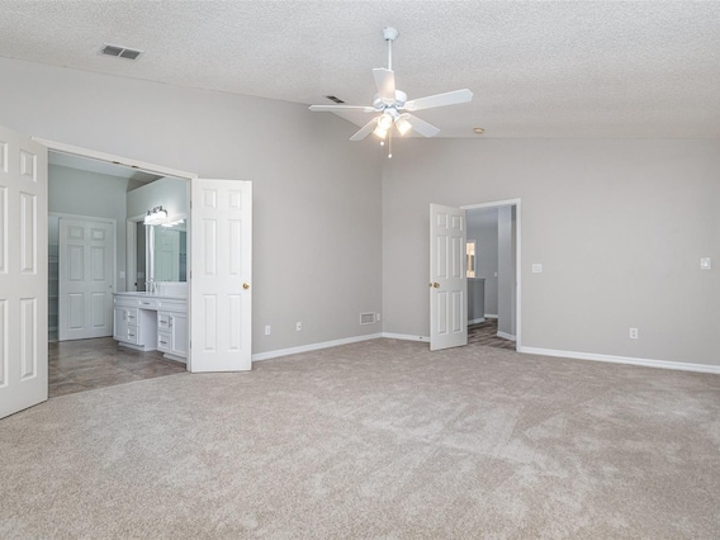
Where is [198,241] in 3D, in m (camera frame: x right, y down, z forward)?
(-1.69, -0.30, 4.56)

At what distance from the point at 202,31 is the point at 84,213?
17.6ft

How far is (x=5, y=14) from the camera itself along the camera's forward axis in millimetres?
2924

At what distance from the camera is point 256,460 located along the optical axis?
2.36m

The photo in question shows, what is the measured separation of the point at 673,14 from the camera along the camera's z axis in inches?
101

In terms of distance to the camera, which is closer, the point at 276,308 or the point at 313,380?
the point at 313,380

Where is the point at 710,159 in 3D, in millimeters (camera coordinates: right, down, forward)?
(3795, -1201, 4552)

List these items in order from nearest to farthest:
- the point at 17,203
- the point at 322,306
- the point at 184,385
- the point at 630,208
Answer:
1. the point at 17,203
2. the point at 184,385
3. the point at 630,208
4. the point at 322,306

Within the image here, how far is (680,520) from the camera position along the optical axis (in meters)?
1.75

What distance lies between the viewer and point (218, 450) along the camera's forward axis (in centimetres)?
251

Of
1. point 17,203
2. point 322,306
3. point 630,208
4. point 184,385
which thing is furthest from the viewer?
point 322,306

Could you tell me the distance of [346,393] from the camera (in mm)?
3700

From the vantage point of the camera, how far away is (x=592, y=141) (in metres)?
5.15

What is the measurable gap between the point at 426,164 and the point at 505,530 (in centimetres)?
552

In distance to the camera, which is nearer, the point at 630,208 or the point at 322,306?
the point at 630,208

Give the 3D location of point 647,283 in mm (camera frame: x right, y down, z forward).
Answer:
(3292, 153, 4839)

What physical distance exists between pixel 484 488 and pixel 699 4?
2.94 meters

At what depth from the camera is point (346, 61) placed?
3700mm

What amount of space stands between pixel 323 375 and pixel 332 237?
2.32 metres

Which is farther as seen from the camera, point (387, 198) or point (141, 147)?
point (387, 198)

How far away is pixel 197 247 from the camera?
15.0 feet

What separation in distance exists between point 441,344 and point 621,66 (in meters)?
3.75

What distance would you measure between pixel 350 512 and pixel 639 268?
15.1 ft
